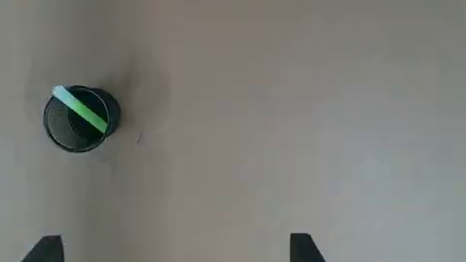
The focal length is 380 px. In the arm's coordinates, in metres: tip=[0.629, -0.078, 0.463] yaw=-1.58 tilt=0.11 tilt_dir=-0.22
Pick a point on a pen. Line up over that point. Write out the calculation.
Pen: pixel (81, 110)
Spot straight below the gripper: (190, 134)
Gap right in the image ≈ -0.148 m
Gap up in the image ≈ 0.042 m
Image right, in the arm's axes = (cos(yaw), sin(yaw)) = (cos(-1.58), sin(-1.58)) = (-0.009, -1.000)
Image up, in the arm's axes = (-sin(yaw), cos(yaw)) = (1.000, -0.009)
Move = gap right × image right + gap up × image up = -0.148 × (-0.009, -1.000) + 0.042 × (1.000, -0.009) = (0.043, 0.148) m
New position = tip + move = (0.629, -0.078) + (0.043, 0.148) = (0.672, 0.070) m
Distance to move = √(0.043² + 0.148²) = 0.154 m
Already lined up (within 0.02 m)? 0.154 ≥ 0.02, so no
